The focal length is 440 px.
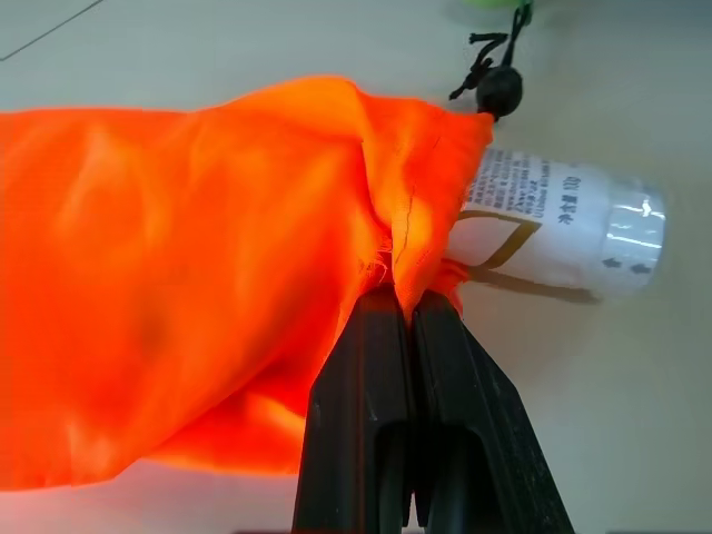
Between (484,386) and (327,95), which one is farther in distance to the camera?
(327,95)

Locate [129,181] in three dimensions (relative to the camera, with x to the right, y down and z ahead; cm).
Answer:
(-6.8, -2.7, 13.3)

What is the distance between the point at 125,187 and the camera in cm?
13.3

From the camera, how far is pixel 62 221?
0.135 m

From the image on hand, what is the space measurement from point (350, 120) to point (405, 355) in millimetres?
72

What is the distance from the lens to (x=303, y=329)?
4.14 inches

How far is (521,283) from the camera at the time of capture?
140 mm

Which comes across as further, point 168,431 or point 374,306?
point 168,431

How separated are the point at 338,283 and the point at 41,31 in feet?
0.960

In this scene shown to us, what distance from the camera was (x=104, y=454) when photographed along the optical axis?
0.106 metres

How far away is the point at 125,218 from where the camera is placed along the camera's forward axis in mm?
128

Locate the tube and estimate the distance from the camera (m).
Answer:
(555,228), 0.115 m

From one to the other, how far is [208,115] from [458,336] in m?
0.114

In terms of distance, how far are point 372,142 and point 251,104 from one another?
0.057 m

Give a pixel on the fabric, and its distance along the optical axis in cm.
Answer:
(178, 278), 11.4 cm

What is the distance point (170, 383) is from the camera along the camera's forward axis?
0.343ft

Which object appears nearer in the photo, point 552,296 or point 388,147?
point 388,147

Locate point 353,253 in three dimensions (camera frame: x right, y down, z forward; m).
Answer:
(0.000, -0.004, 0.103)

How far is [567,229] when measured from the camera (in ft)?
0.382
